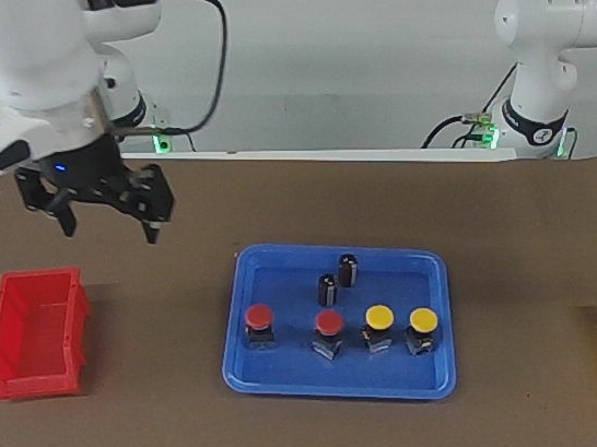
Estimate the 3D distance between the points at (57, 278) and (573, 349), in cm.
78.3
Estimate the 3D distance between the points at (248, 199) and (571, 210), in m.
0.566
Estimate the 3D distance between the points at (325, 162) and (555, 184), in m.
0.419
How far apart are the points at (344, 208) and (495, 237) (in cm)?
26.3
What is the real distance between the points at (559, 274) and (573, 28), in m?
0.415
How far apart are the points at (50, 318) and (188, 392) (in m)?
0.253
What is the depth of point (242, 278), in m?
1.052
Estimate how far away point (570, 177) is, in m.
1.218
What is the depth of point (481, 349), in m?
1.015
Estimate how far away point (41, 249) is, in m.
1.105
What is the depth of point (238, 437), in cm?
92.3
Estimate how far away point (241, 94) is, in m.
1.884
